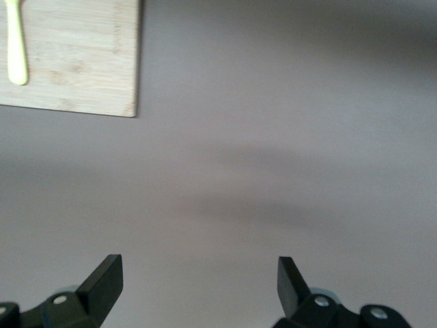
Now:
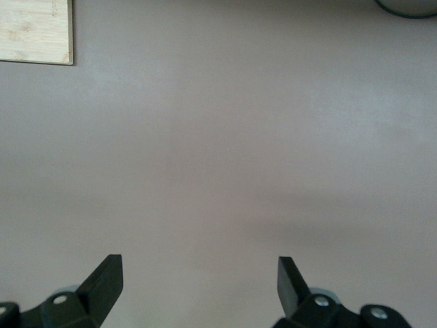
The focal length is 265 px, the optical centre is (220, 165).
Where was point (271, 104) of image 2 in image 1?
[378, 173]
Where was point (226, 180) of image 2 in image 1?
[314, 259]
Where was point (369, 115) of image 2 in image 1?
out of view
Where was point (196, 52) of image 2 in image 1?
[297, 108]
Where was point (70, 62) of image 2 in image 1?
[133, 114]
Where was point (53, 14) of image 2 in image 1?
[115, 50]
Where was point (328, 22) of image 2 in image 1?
out of view
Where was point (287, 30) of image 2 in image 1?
[410, 85]
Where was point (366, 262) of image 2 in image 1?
out of view
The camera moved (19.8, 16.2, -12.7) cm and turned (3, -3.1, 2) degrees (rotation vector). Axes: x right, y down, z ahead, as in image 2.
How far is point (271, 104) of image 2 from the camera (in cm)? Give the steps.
In image 1: (378, 173)
Lens distortion: small
Without the rotation = (378, 173) rotated by (-3, 3.1, -2) degrees = (399, 181)
Parallax in x = 399 - 271 = 128 px
Pixels from centre = 399 - 220 = 179 px
Depth = (focal length * move right - pixels from centre * move ahead) / parallax = (265 * 19.8 - 179 * (-12.7)) / 128 = (5247 - (-2273.3)) / 128 = 7520.3 / 128 = 58.8 cm
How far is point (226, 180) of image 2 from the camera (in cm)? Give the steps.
In image 1: (314, 259)
Lens distortion: small
Without the rotation = (314, 259) rotated by (-3, 3.1, -2) degrees = (336, 273)
Parallax in x = 336 - 226 = 110 px
Pixels from centre = 336 - 220 = 116 px
Depth = (focal length * move right - pixels from centre * move ahead) / parallax = (265 * 19.8 - 116 * (-12.7)) / 110 = (5247 - (-1473.2)) / 110 = 6720.2 / 110 = 61.1 cm
